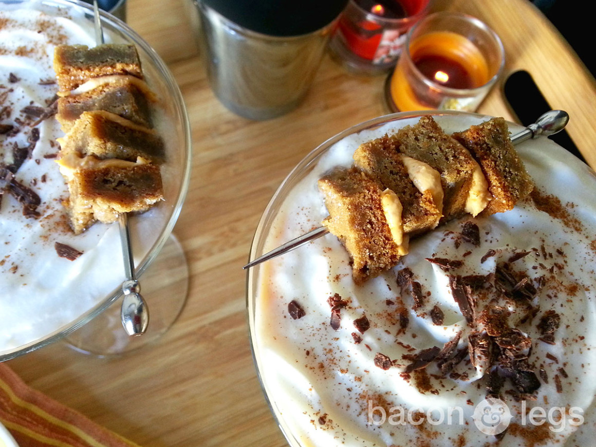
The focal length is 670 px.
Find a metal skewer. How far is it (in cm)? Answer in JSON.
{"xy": [530, 131], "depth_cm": 22.6}
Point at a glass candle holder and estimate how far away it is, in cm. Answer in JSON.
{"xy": [446, 65], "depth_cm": 29.0}
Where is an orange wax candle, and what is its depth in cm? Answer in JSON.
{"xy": [438, 69], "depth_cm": 28.7}
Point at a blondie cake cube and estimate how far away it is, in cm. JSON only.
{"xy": [497, 164], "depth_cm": 21.1}
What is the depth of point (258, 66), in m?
0.26
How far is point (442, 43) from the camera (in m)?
0.29
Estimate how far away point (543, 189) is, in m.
0.23
